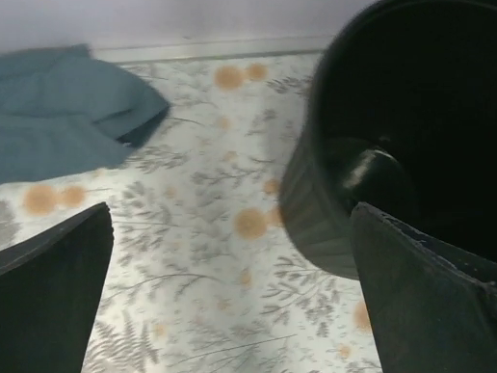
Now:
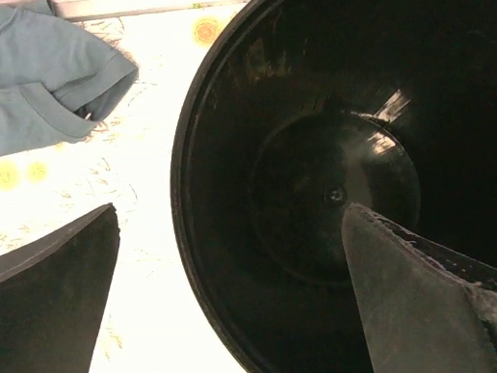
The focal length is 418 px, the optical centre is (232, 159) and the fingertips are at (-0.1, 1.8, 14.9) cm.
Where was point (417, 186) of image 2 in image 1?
[414, 196]
